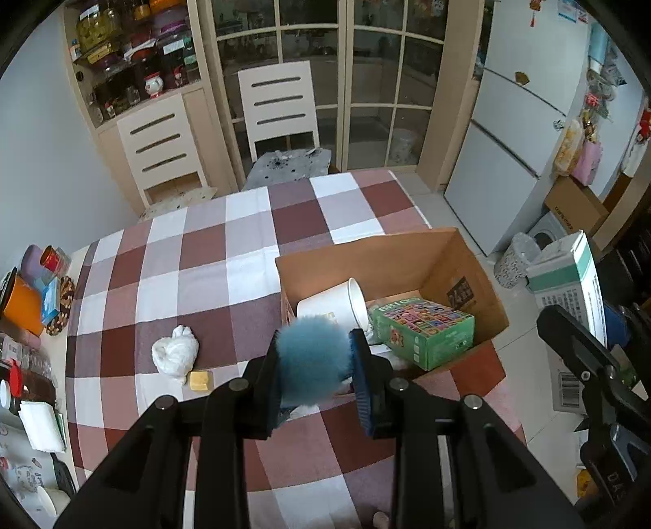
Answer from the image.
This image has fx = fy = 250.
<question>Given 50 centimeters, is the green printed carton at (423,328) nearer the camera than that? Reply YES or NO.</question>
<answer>YES.</answer>
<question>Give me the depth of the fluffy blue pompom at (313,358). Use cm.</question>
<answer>10.4 centimeters.</answer>
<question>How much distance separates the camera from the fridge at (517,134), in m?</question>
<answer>0.772 meters.</answer>
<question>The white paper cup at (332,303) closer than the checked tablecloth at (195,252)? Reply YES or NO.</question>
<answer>YES.</answer>
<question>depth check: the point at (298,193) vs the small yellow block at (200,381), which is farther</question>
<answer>The point at (298,193).</answer>
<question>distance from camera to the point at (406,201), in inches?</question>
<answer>20.9 inches.</answer>
